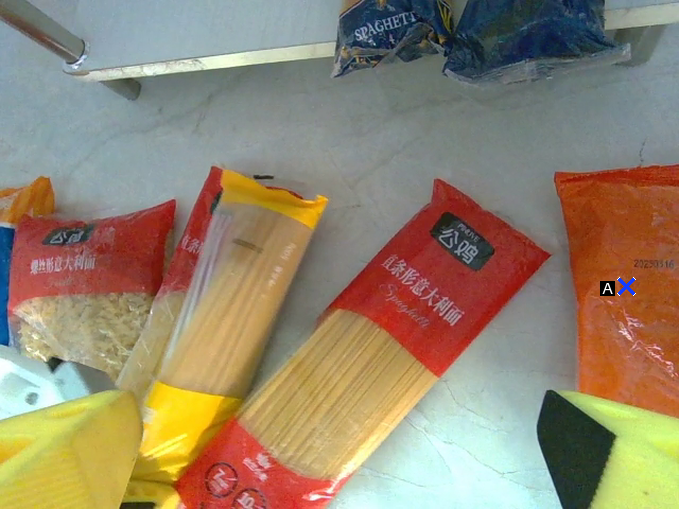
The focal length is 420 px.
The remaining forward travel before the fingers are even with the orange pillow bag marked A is 11.8 centimeters.
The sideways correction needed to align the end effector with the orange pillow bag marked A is 14.9 centimeters to the right.
